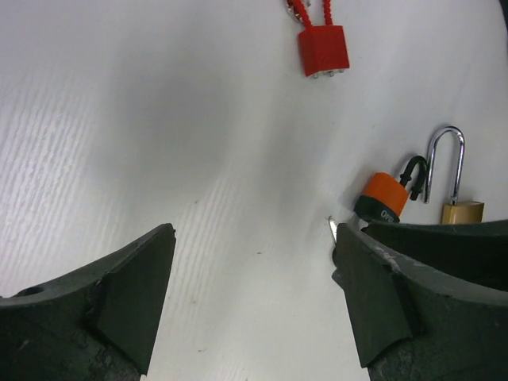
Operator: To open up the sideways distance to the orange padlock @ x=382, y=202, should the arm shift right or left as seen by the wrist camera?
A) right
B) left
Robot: B) left
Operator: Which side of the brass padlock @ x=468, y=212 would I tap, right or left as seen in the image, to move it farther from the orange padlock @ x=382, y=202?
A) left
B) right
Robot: A) left
